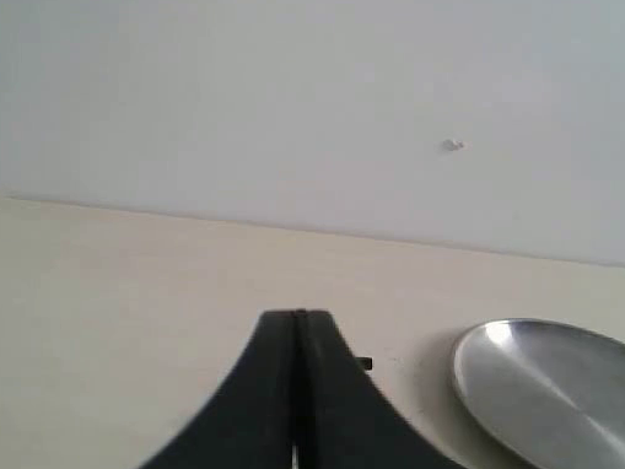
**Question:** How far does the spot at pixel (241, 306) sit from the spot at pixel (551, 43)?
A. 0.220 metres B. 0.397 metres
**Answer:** B.

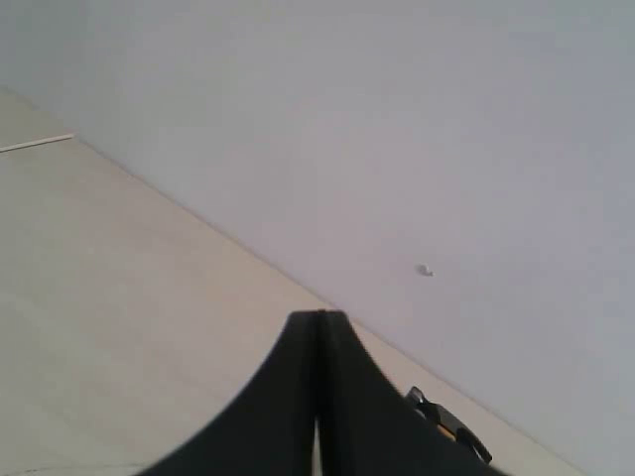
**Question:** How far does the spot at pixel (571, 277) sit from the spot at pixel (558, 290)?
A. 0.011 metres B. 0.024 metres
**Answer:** B.

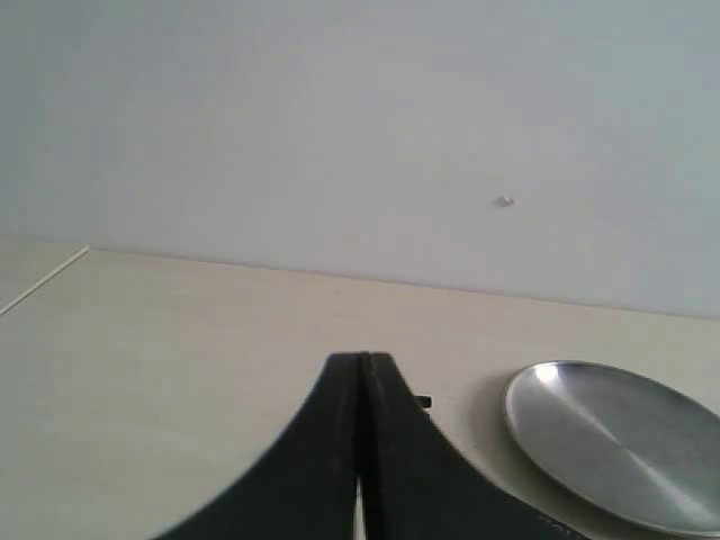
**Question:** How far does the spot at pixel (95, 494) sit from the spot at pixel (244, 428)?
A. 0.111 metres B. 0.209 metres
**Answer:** A.

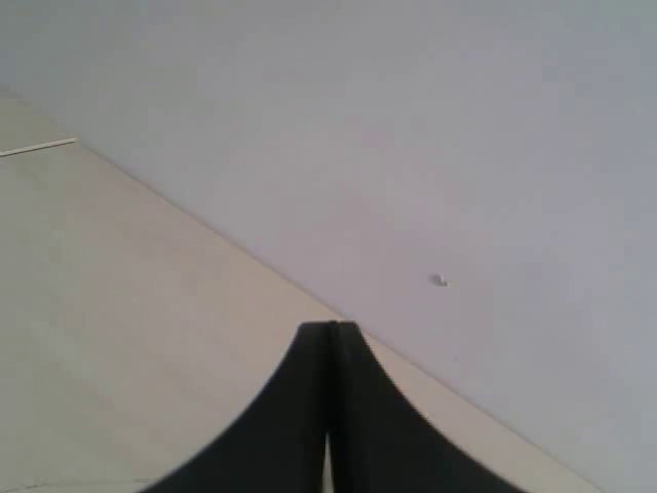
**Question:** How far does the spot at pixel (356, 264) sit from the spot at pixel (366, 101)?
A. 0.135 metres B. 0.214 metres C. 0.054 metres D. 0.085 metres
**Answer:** B.

